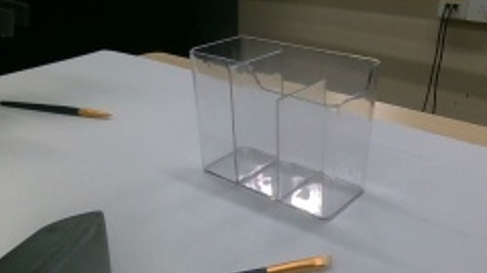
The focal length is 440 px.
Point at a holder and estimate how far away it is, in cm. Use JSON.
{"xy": [284, 125], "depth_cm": 29.3}
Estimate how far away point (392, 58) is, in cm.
154.3
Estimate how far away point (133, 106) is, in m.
0.50
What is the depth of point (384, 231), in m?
0.30
